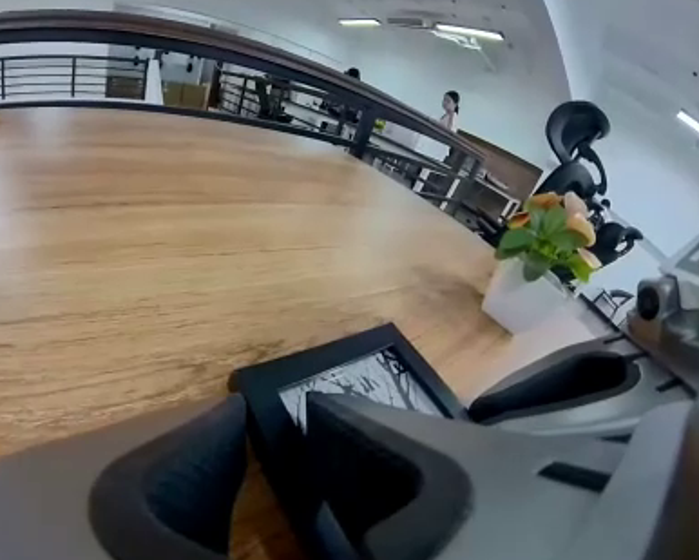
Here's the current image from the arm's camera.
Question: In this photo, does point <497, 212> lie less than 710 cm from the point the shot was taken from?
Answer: yes

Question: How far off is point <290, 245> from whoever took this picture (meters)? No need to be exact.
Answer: about 0.23 m

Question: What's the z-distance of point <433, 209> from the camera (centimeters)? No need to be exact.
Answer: about 60 cm

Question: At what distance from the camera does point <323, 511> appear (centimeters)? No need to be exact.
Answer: about 9 cm

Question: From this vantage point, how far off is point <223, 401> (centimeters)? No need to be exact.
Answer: about 9 cm

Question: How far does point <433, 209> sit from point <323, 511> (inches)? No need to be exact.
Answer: about 24 in

